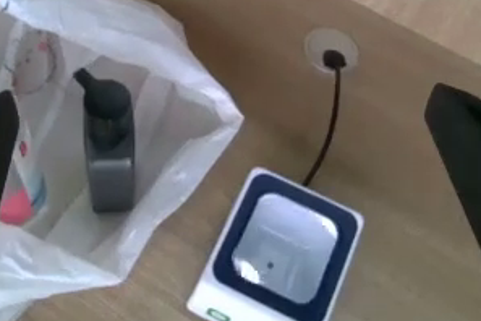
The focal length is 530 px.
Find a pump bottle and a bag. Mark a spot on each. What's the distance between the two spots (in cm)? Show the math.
Pump bottle: pixel (106, 151), depth: about 36.0 cm
Bag: pixel (167, 180), depth: about 39.8 cm
Offset in the image plane: about 4.7 cm
Depth offset = 39.8 - 36.0 = 3.8 cm
Distance = sqrt(offset in the image plane^2 + depth offset^2) = sqrt(4.7^2 + 3.8^2) = 6.0 cm
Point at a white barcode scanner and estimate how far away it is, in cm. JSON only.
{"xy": [277, 265], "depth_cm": 37.1}
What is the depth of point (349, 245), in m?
0.378
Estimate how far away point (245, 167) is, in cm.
47.6
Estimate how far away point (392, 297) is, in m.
0.432
